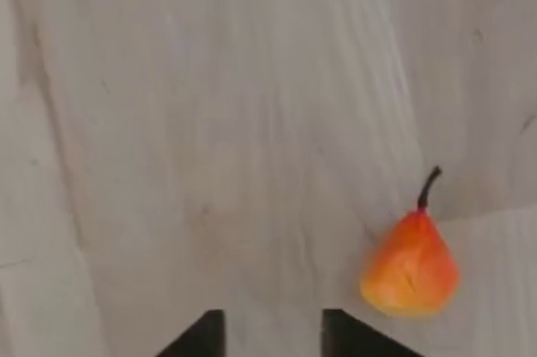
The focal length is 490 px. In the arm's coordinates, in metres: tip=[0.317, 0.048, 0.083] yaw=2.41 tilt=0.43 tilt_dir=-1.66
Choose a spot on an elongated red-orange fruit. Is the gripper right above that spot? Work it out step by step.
Elongated red-orange fruit: at (410, 275)
Where the gripper would land: (308, 289)
Gap right in the picture ≈ 0.034 m
Gap up in the picture ≈ 0.008 m
Picture right, in the arm's axes = (cos(yaw), sin(yaw)) = (cos(2.41), sin(2.41)) = (-0.744, 0.668)
Picture up, in the arm's axes = (-sin(yaw), cos(yaw)) = (-0.668, -0.744)
Move = gap right × picture right + gap up × picture up = 0.034 × (-0.744, 0.668) + 0.008 × (-0.668, -0.744) = (-0.031, 0.017) m
Goal = tip + move = (0.317, 0.048) + (-0.031, 0.017) = (0.286, 0.065) m
Distance to move = √((-0.031)² + 0.017²) = 0.035 m
Lined up (within 0.02 m)? 0.035 ≥ 0.02, so no
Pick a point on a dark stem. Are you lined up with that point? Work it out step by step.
Dark stem: at (437, 171)
Where the gripper would land: (308, 289)
Gap right in the picture ≈ 0.046 m
Gap up in the picture ≈ 0.044 m
Picture right, in the arm's axes = (cos(yaw), sin(yaw)) = (cos(2.41), sin(2.41)) = (-0.744, 0.668)
Picture up, in the arm's axes = (-sin(yaw), cos(yaw)) = (-0.668, -0.744)
Move = gap right × picture right + gap up × picture up = 0.046 × (-0.744, 0.668) + 0.044 × (-0.668, -0.744) = (-0.064, -0.002) m
Goal = tip + move = (0.317, 0.048) + (-0.064, -0.002) = (0.253, 0.046) m
Distance to move = √((-0.064)² + (-0.002)²) = 0.064 m
Lined up (within 0.02 m)? 0.064 ≥ 0.02, so no
